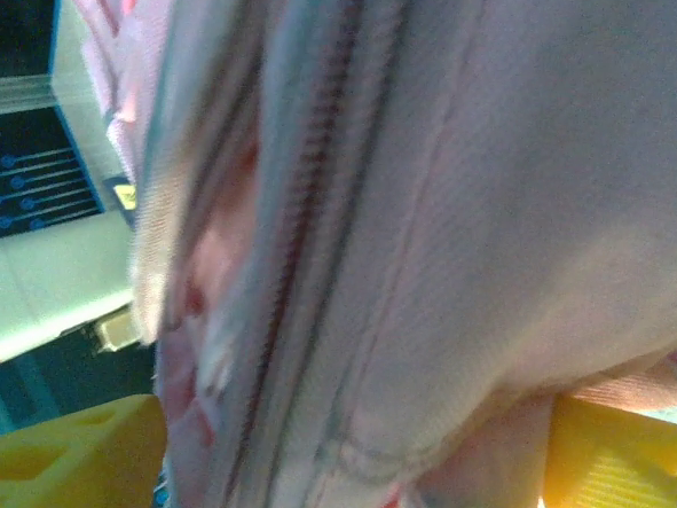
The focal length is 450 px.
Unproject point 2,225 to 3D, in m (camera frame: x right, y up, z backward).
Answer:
(-0.526, 0.045, -0.694)

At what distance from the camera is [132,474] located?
8.1 cm

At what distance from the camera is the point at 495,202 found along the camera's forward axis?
0.194 ft

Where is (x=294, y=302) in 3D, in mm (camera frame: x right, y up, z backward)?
(-7, -7, -68)

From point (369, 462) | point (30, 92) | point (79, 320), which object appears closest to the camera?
point (369, 462)

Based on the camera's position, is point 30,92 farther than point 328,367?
Yes

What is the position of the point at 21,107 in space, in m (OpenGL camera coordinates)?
(-0.519, 0.240, -0.724)

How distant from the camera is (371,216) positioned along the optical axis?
0.203 feet

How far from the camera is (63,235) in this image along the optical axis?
54.8 centimetres

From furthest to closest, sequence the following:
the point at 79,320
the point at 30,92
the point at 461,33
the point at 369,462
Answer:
1. the point at 30,92
2. the point at 79,320
3. the point at 369,462
4. the point at 461,33

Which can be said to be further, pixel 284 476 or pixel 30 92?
pixel 30 92

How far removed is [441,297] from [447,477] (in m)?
0.037

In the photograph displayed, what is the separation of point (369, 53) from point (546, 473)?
0.269 feet

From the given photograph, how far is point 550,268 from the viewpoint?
2.54 inches

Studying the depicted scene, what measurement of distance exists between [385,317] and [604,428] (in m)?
0.043

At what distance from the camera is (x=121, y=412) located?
0.265 feet

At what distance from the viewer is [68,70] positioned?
599 millimetres

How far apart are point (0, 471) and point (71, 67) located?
0.661 metres

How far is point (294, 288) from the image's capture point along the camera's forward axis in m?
0.068

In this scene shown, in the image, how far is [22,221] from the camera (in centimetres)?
71.0

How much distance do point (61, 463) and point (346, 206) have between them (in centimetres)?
5.6

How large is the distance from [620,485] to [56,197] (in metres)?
0.857
